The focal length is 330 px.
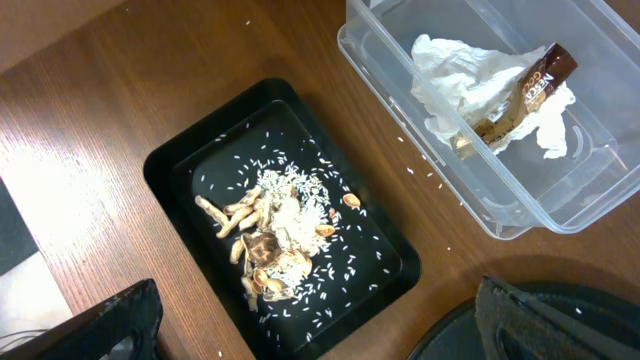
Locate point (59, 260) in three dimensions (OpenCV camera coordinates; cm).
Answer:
(-29.8, 9.1, 36.6)

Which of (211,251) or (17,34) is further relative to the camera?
(17,34)

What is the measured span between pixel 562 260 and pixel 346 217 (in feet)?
0.814

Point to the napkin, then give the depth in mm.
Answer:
(470, 80), 368 mm

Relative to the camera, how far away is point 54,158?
38.9cm

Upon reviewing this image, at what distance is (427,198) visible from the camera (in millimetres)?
377

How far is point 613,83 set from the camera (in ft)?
1.127

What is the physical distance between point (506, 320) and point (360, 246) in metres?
0.288

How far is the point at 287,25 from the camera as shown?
420 mm

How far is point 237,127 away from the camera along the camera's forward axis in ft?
1.286

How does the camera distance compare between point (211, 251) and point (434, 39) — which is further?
point (434, 39)

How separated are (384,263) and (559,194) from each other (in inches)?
8.57

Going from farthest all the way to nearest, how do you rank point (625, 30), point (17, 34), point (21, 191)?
point (17, 34) > point (21, 191) > point (625, 30)

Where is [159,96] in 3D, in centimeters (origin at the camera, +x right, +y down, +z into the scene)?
(-20.1, -10.6, 40.3)

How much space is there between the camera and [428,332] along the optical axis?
347 mm

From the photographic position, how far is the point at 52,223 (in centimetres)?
37.4

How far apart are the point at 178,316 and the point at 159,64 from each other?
12.08 inches

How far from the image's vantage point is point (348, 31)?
393 millimetres
